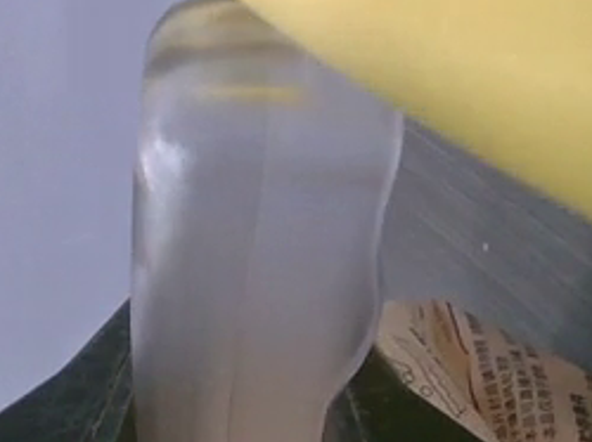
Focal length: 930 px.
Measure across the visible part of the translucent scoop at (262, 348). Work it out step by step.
True span: about 2.5 cm
Opposite edges: (132, 337), (361, 358)
Span in the image = sqrt((361 - 132)^2 + (358 - 337)^2) = 230 px
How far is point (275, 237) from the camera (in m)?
0.09
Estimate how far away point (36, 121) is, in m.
0.63
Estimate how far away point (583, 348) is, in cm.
27.4
